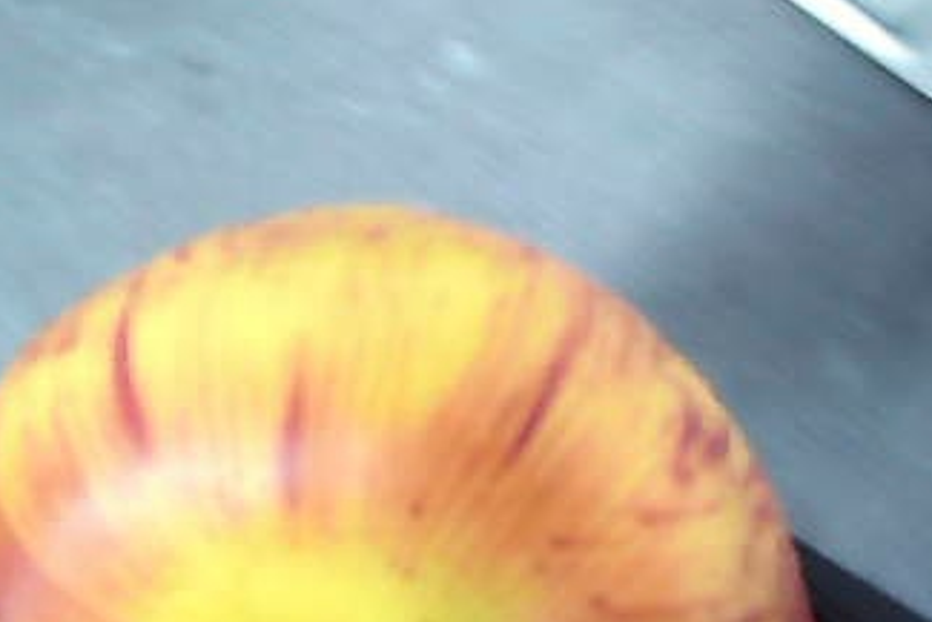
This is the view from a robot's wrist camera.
Q1. From the tips of the fingers, how far is it to the apple seen at x=351, y=600? Roughly is fine.
A1. approximately 5 centimeters

